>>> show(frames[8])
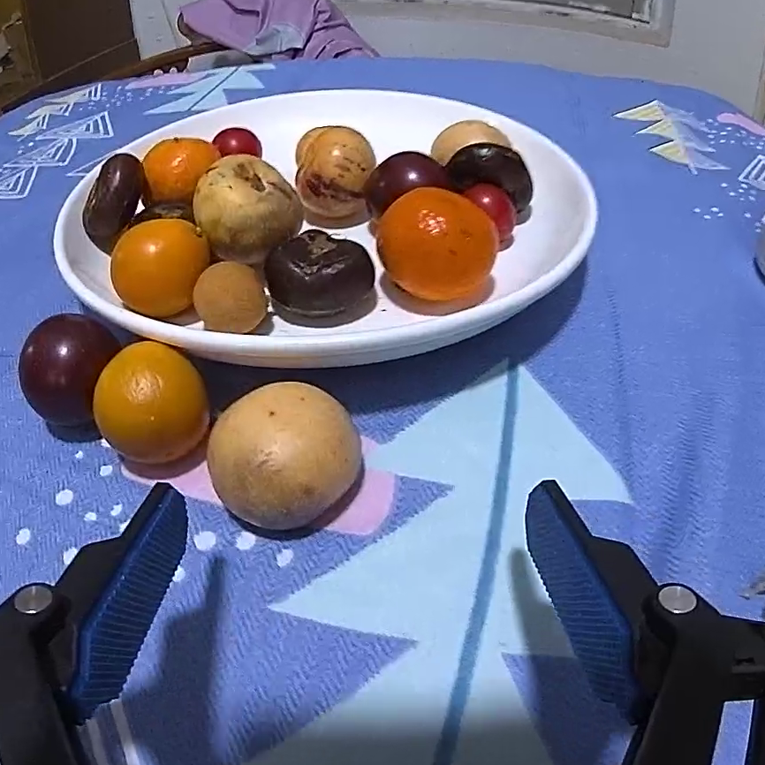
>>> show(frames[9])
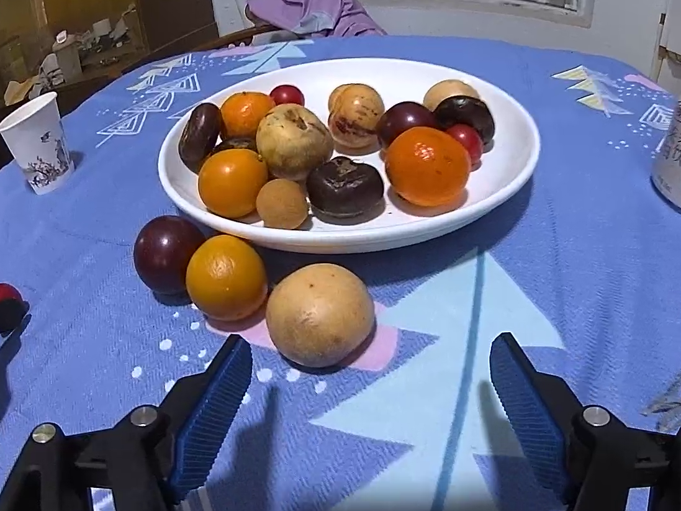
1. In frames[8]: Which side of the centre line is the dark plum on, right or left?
Left
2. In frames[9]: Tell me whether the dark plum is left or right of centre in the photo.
Left
